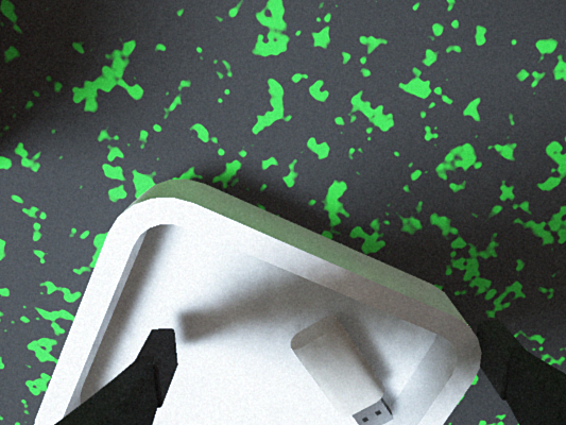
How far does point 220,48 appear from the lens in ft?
0.418

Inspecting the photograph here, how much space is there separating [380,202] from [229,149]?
52mm

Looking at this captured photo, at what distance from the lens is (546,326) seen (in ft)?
0.525

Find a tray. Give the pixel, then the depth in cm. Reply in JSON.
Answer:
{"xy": [256, 328], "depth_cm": 15.5}

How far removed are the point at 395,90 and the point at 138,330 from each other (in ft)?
0.383

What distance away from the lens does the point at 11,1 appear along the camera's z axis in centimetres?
12.3

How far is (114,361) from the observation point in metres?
0.159

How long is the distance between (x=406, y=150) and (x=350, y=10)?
45mm

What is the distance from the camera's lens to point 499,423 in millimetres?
174

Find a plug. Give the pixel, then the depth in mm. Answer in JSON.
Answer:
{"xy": [342, 372], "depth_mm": 150}

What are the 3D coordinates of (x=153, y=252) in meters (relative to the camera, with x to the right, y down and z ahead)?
(-0.042, 0.013, 0.145)

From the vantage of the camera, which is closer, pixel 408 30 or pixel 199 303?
pixel 408 30

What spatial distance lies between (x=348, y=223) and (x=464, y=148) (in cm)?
4.4

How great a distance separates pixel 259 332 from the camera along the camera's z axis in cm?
15.5

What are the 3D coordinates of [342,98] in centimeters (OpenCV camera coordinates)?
(1.8, -3.5, 13.3)

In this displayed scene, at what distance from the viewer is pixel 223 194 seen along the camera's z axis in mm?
139

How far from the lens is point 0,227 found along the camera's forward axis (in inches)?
5.70
